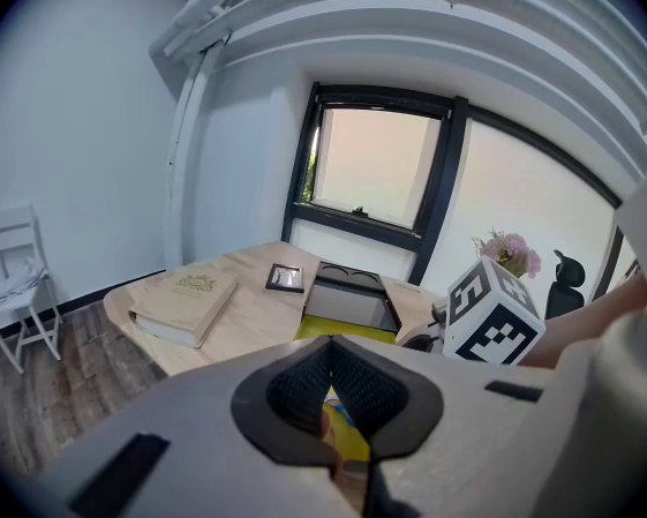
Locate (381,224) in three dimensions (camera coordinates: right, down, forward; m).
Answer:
(0.357, -0.213, 1.033)

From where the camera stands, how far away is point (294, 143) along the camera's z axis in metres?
0.98

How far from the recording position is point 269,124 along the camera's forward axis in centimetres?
79.7

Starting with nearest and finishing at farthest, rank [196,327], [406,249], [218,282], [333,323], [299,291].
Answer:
[196,327]
[333,323]
[218,282]
[299,291]
[406,249]

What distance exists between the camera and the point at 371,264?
3.626 feet

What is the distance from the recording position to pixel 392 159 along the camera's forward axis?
3.255 ft

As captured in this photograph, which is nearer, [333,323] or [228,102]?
[333,323]

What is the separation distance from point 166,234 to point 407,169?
1.79 metres

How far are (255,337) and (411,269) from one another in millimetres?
975

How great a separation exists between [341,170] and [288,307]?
1.05 m

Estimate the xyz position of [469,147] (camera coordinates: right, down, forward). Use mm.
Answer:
(868, -658, 731)

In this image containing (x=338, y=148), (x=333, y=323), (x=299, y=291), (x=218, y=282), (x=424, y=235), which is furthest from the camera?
(x=338, y=148)

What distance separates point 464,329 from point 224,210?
1314mm

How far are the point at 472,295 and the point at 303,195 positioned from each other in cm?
123.3

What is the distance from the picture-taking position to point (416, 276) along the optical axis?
0.95 metres

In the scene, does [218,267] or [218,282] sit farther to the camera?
[218,267]

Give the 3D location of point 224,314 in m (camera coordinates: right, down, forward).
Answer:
(-0.222, 0.125, 0.354)

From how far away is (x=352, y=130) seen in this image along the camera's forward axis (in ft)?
3.36

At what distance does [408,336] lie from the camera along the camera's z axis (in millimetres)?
220

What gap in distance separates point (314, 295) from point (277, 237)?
2.853ft

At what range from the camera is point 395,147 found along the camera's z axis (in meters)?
0.96

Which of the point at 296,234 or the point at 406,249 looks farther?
the point at 296,234

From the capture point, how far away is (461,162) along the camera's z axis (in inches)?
30.51
